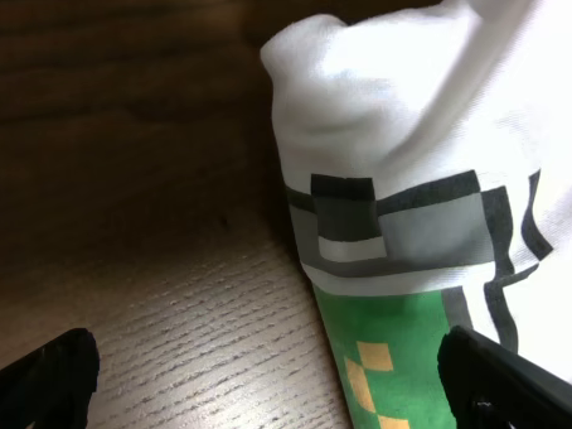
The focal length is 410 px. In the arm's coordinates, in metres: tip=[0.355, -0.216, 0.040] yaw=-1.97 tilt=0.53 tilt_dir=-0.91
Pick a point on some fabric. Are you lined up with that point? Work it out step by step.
Fabric: at (473, 109)
Going straight down, the gripper lands at: (229, 301)
Error right in the image ≈ 0.067 m
Error up in the image ≈ 0.063 m
Image right, in the arm's axes = (cos(yaw), sin(yaw)) = (cos(-1.97), sin(-1.97)) = (-0.389, -0.921)
Image up, in the arm's axes = (-sin(yaw), cos(yaw)) = (0.921, -0.389)
Move = error right × image right + error up × image up = 0.067 × (-0.389, -0.921) + 0.063 × (0.921, -0.389) = (0.032, -0.086) m
Target = tip + move = (0.355, -0.216) + (0.032, -0.086) = (0.387, -0.302) m
Distance to move = √(0.032² + (-0.086)²) = 0.092 m
Lined up (within 0.02 m)? 0.092 ≥ 0.02, so no
